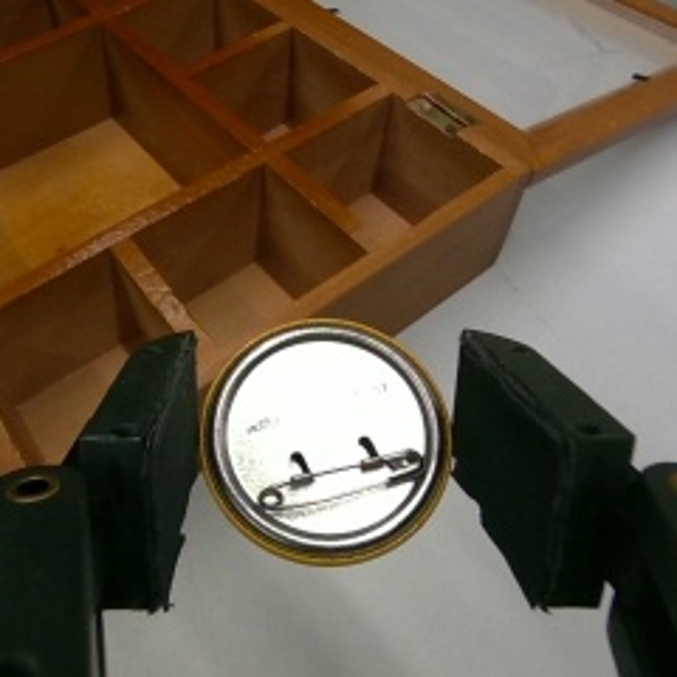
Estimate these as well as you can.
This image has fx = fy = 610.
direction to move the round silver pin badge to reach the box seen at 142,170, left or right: left
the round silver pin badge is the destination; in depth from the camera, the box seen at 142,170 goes closer
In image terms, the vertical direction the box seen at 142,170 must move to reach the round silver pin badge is down.
